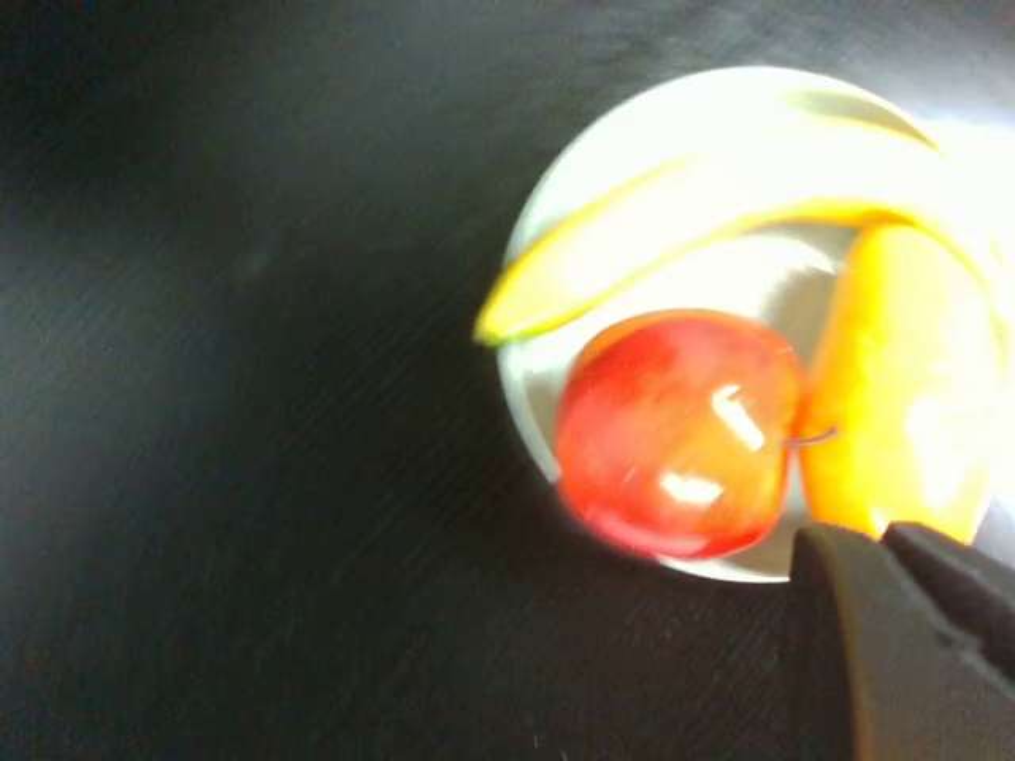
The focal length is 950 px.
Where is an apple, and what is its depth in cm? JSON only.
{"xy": [681, 433], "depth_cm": 27.5}
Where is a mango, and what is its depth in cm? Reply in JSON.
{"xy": [896, 398], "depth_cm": 29.9}
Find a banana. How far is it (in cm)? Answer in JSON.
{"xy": [682, 222], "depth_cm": 34.8}
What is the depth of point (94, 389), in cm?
38.1
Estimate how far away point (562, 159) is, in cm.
37.3
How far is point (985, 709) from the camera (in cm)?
6.9
